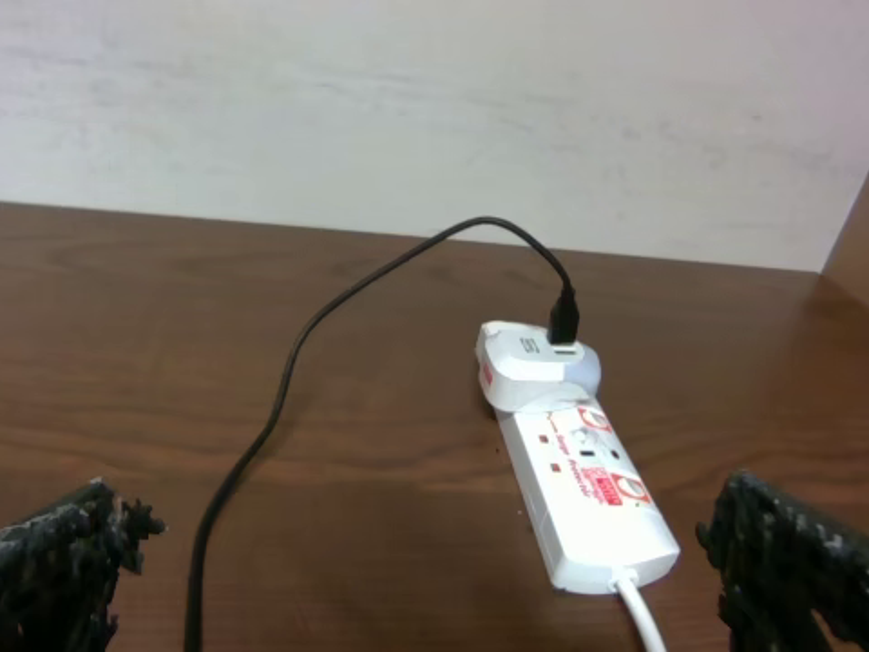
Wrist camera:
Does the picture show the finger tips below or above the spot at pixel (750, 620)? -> In the picture, the finger tips are above the spot at pixel (750, 620).
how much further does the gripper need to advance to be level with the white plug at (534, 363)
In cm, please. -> The white plug at (534, 363) is 23.6 cm ahead.
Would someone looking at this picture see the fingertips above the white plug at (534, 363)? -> No.
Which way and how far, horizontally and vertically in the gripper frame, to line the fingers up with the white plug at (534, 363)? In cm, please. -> Move the gripper 7.6 cm to the right and 9.5 cm down.
